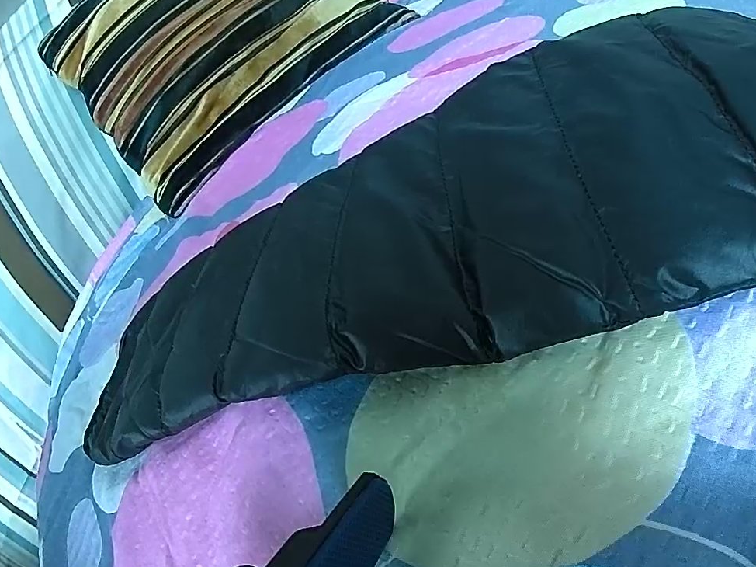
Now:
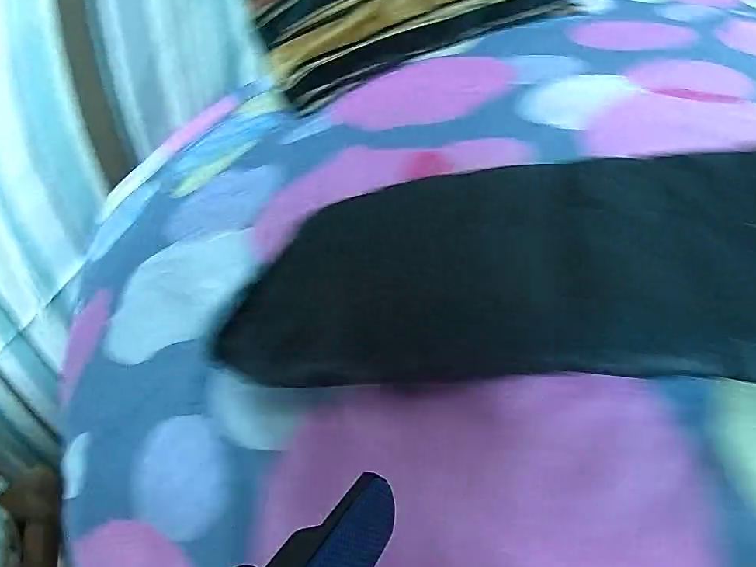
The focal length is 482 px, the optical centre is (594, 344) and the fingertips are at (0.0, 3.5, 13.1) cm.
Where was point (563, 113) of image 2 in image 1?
[339, 136]
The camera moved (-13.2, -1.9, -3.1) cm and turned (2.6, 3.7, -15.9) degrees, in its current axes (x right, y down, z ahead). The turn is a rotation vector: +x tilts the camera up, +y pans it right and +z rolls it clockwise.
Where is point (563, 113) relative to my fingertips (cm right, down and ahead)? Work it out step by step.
Same point in image 1: (339, 136)
Lens distortion: too large to triangulate
Depth ≈ 31.0 cm
Right of the camera ≈ -2.2 cm
Down from the camera ≈ -16.1 cm
From the fingertips = (right, down, depth) - fingertips = (-2.2, -16.1, 31.0) - (0.0, 3.5, 13.1) = (-2.2, -19.6, 17.9) cm
If I closed now, would that point be between the fingertips? no
